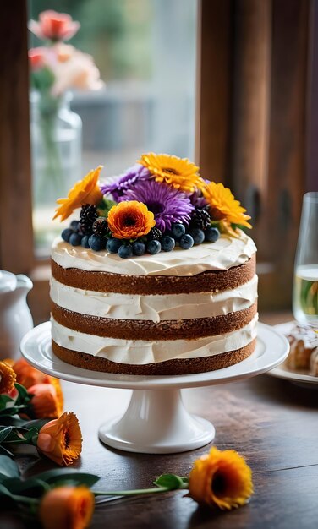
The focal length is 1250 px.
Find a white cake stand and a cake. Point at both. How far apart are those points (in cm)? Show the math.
White cake stand: pixel (156, 393), depth: about 138.2 cm
Cake: pixel (154, 273), depth: about 127.9 cm
Offset across the image: about 13.3 cm
Depth offset = 138.2 - 127.9 = 10.3 cm
Total distance = sqrt(offset across the image^2 + depth offset^2) = sqrt(13.3^2 + 10.3^2) = 16.8 cm
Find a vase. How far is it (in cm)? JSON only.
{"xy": [52, 158], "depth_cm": 183.2}
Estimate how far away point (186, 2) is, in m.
1.831
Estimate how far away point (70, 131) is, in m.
1.835
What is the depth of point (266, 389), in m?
1.574
